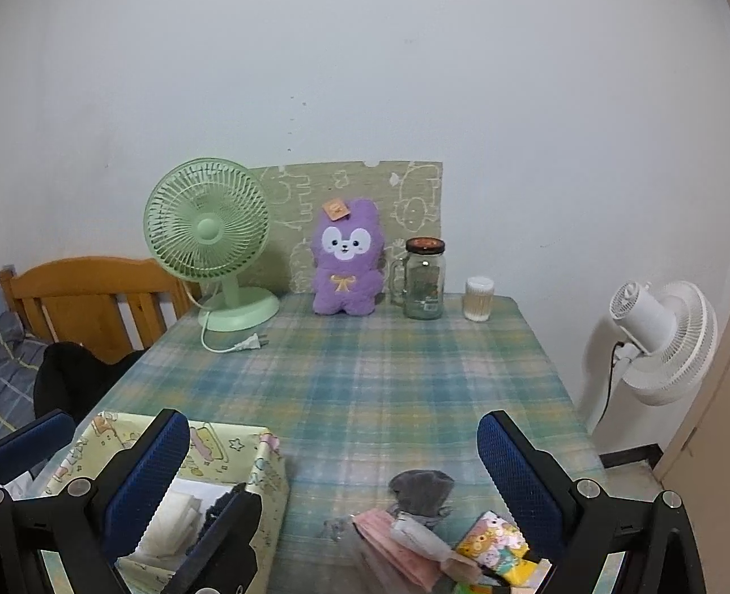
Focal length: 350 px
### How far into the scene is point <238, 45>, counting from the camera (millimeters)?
544 millimeters.

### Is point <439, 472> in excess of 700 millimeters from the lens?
No.

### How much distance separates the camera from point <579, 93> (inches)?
21.3 inches.

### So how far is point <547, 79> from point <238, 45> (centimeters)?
63.1 centimeters.

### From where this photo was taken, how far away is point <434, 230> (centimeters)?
70.1 centimeters.

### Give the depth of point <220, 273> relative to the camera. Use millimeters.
571 millimeters.

